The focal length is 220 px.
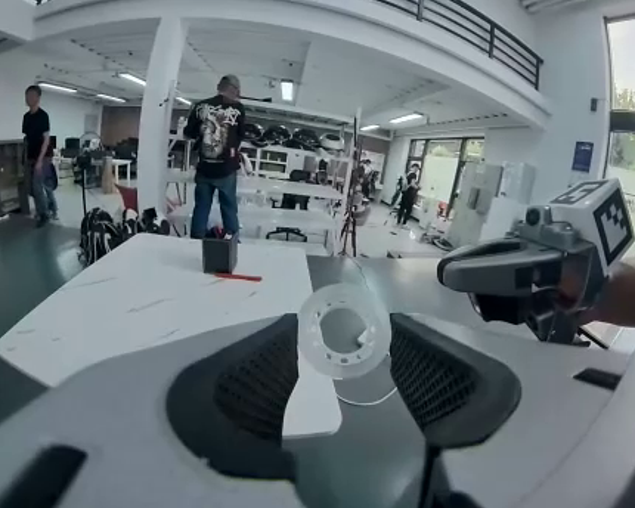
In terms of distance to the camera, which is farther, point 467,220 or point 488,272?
point 467,220

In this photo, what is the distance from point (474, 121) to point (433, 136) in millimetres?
1138

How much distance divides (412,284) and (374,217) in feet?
9.603

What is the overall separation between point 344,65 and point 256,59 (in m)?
1.507

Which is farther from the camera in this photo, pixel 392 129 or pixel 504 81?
pixel 392 129

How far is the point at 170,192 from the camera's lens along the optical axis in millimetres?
3485

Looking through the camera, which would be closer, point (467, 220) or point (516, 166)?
point (516, 166)

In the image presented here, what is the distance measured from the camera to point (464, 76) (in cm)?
177.2

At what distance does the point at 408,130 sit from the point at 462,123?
4.456 feet

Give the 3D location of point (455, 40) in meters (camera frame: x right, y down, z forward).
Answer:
(1.554, -2.377, 1.510)

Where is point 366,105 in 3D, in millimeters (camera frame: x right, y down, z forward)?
(1080, -3331, 4221)

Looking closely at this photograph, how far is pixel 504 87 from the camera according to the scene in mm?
1860

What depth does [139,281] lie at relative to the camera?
56.4 cm

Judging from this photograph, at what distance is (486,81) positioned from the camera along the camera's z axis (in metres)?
1.815

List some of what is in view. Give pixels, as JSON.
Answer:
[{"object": "roll", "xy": [344, 331]}]

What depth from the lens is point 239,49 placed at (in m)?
2.449

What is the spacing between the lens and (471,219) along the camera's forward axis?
12.155ft

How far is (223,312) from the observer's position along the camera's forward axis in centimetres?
53.5
